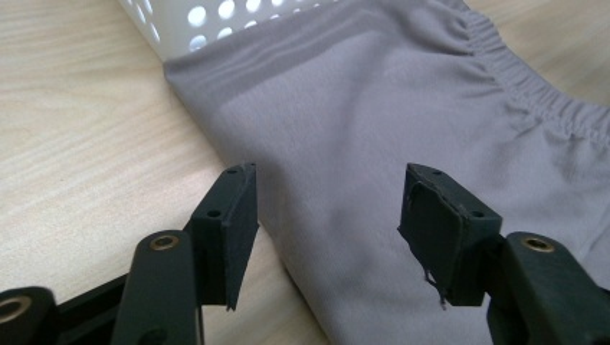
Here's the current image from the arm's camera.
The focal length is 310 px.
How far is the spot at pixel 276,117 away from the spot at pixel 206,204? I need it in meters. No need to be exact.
~0.08 m.
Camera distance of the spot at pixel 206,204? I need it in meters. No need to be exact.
~0.08 m.
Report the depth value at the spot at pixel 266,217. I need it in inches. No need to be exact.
~5 in.
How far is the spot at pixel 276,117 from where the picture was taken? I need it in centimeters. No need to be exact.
~15 cm.
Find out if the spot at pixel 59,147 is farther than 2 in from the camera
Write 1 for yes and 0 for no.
1
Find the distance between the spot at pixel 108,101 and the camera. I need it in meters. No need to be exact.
~0.15 m.
